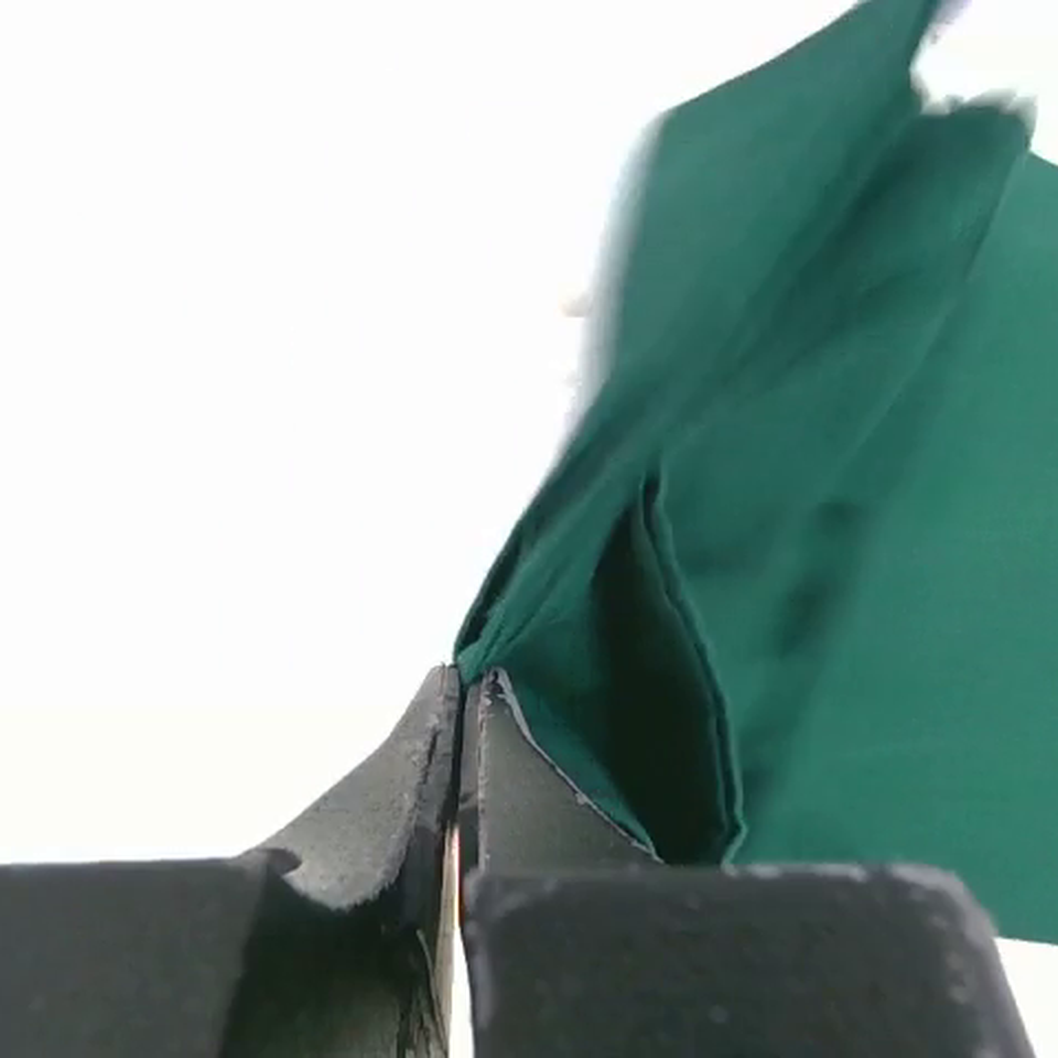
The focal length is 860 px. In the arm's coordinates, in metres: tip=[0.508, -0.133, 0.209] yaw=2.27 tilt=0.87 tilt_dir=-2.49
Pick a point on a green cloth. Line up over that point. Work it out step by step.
Green cloth: at (840, 585)
Where the gripper would land: (465, 609)
Offset right in the picture ≈ 0.143 m
Offset up in the picture ≈ 0.010 m
Picture right, in the arm's axes = (cos(yaw), sin(yaw)) = (cos(2.27), sin(2.27)) = (-0.644, 0.765)
Picture up, in the arm's axes = (-sin(yaw), cos(yaw)) = (-0.765, -0.644)
Move = offset right * picture right + offset up * picture up = 0.143 * (-0.644, 0.765) + 0.010 * (-0.765, -0.644) = (-0.100, 0.103) m
New position = tip + move = (0.508, -0.133) + (-0.100, 0.103) = (0.408, -0.030) m
Length of the move = sqrt((-0.100)^2 + 0.103^2) = 0.144 m
Lined up already (within 0.02 m)? 0.144 >= 0.02, so no
